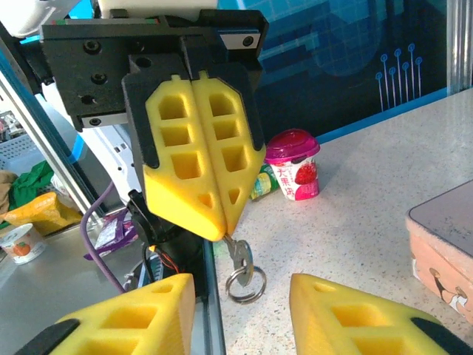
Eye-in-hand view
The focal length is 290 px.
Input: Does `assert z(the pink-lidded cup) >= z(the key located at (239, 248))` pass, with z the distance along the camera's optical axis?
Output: yes
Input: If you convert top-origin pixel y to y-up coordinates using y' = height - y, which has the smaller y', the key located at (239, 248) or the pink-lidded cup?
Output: the key
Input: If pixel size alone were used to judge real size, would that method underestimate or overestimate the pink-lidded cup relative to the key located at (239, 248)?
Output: underestimate
